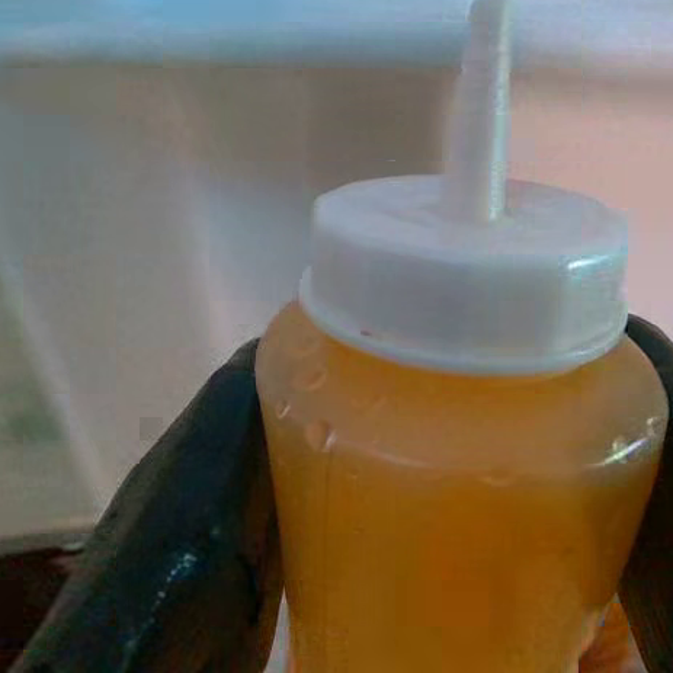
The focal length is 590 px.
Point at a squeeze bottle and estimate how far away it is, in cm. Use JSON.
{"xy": [406, 426], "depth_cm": 5.6}
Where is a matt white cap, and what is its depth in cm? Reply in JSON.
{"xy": [468, 269], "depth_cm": 5.4}
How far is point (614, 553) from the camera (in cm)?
6.4
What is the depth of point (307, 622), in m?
0.070
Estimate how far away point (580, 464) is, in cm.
5.6
